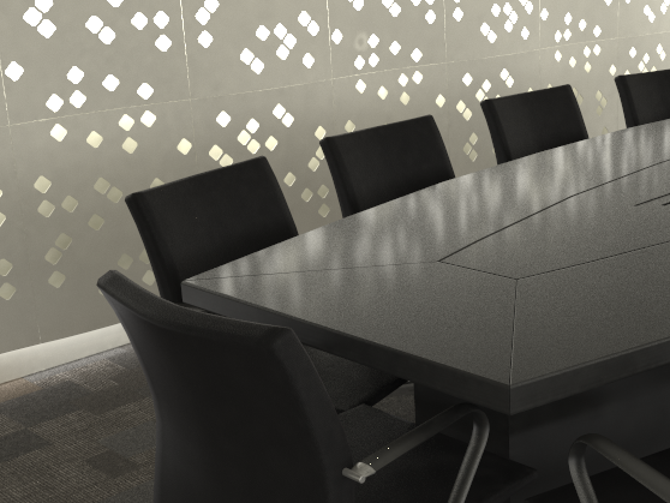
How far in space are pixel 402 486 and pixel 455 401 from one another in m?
0.24

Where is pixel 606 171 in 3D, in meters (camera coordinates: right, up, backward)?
(0.65, 0.19, -2.52)

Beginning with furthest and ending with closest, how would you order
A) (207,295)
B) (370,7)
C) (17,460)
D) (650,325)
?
(370,7)
(17,460)
(207,295)
(650,325)

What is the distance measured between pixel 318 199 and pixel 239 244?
1.60 m

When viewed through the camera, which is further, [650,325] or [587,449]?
[587,449]

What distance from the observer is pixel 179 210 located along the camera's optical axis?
7.15 ft

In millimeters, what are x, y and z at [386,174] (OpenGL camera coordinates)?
(131, 197, -2732)

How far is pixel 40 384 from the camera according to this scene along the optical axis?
3234 mm

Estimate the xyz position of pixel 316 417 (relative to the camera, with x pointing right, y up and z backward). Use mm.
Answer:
(-22, -206, -1333)

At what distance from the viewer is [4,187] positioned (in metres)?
3.10

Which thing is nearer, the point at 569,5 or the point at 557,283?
the point at 557,283

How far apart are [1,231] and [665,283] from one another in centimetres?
207

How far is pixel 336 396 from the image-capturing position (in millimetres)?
2003

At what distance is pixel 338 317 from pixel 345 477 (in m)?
0.30

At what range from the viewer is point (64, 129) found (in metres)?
3.26

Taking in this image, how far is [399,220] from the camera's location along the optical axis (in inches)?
85.5

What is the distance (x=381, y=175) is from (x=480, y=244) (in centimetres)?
80

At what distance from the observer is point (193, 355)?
55.1 inches

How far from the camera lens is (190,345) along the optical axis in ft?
4.54

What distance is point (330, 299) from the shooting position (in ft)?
5.57

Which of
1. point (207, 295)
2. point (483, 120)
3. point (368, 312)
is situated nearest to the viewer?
point (368, 312)

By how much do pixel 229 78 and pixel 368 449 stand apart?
2.00 meters

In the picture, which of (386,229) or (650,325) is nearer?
(650,325)
